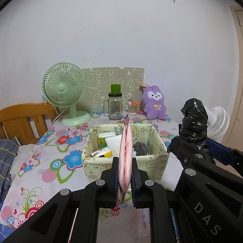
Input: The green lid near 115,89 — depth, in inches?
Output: about 22 in
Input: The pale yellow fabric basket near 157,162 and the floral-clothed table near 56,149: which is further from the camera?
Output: the floral-clothed table
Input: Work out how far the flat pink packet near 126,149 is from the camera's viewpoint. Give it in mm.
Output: about 99 mm
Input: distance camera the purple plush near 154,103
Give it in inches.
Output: about 25 in
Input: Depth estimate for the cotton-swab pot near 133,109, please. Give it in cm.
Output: about 68 cm
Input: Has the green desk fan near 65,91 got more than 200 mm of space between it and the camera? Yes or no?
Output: yes
